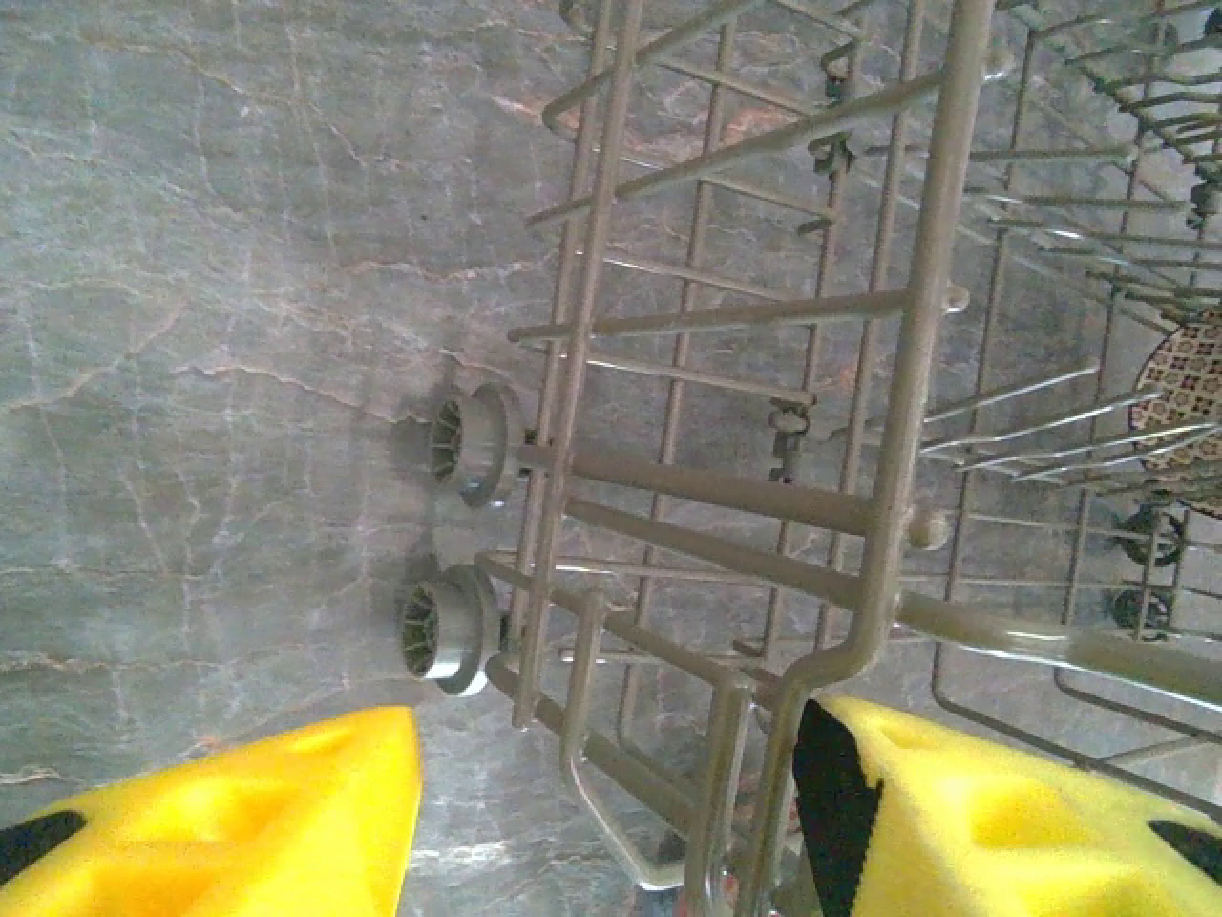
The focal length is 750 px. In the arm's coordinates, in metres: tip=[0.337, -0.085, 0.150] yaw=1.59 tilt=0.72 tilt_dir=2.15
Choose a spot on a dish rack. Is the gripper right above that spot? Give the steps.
Dish rack: at (957, 501)
Spot straight below the gripper: (315, 553)
Offset right in the image ≈ 0.310 m
Offset up in the image ≈ -0.016 m (as if seen from straight overhead; perspective puts the point's pixel above the landing spot)
Image right, in the arm's axes = (cos(yaw), sin(yaw)) = (cos(1.59), sin(1.59)) = (-0.019, 1.000)
Image up, in the arm's axes = (-sin(yaw), cos(yaw)) = (-1.000, -0.019)
Move = offset right × image right + offset up × image up = 0.310 × (-0.019, 1.000) + (-0.016) × (-1.000, -0.019) = (0.010, 0.310) m
New position = tip + move = (0.337, -0.085) + (0.010, 0.310) = (0.347, 0.225) m
Distance to move = √(0.010² + 0.310²) = 0.310 m
Lined up (within 0.02 m)? 0.310 ≥ 0.02, so no
